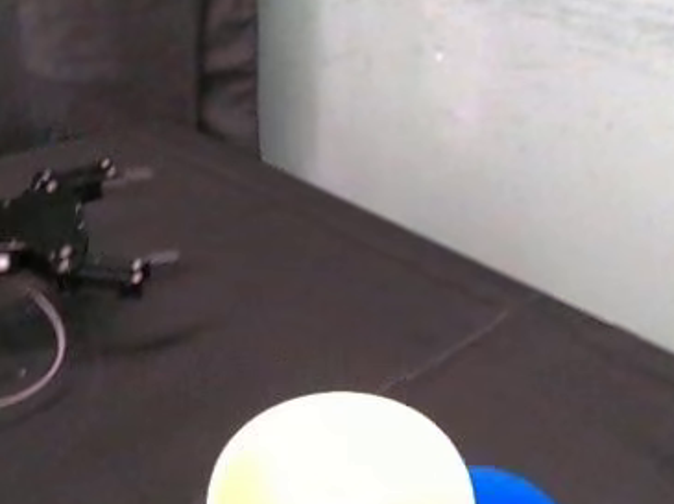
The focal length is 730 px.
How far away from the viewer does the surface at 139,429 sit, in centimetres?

It's roughly 43.6 centimetres from the lens.

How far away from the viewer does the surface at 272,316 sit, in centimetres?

Estimated at 54.7 centimetres.

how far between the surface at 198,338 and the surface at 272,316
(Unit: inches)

approx 2.3 inches

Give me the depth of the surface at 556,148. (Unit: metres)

Around 0.850 metres.

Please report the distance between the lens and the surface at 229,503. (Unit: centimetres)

16.4 centimetres or so.

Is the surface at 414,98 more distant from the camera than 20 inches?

yes

